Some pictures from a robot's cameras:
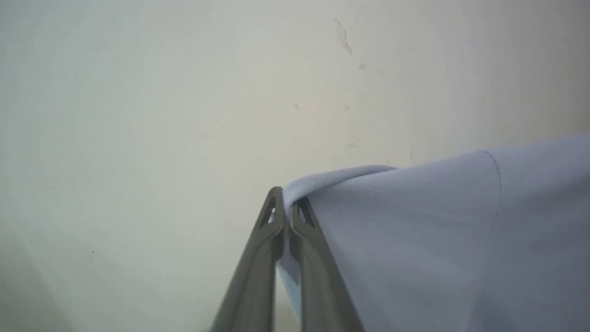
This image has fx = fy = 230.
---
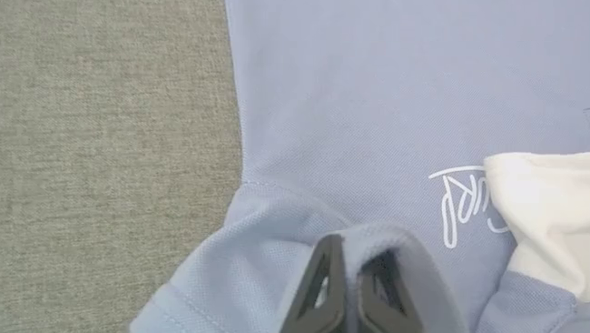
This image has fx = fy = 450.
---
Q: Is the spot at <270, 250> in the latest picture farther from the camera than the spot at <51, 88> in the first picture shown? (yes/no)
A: no
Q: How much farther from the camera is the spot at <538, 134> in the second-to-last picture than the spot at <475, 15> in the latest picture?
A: 289 mm
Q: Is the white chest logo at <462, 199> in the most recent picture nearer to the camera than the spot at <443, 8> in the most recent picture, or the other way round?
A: the white chest logo at <462, 199> in the most recent picture
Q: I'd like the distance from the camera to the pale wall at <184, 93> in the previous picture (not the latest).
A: 546 mm
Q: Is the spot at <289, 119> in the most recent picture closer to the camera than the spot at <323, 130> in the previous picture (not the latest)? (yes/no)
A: yes
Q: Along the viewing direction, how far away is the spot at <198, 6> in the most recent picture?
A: 237 mm
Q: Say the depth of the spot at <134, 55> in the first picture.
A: 529 mm
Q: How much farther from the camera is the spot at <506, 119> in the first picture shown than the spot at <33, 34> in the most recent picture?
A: 344 mm
